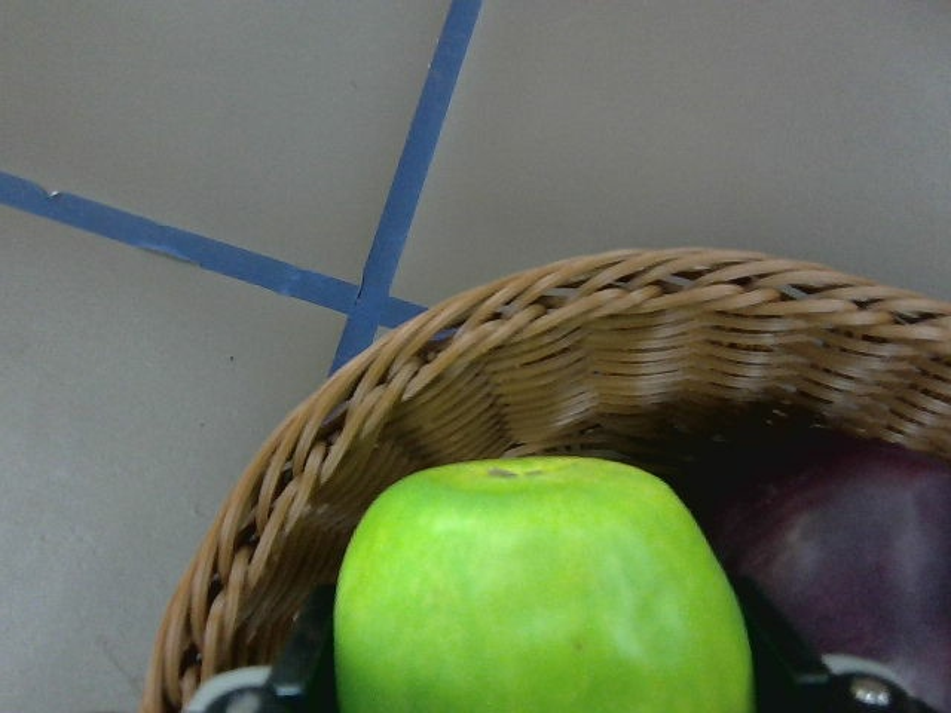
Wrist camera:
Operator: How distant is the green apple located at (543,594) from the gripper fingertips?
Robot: About 0.025m
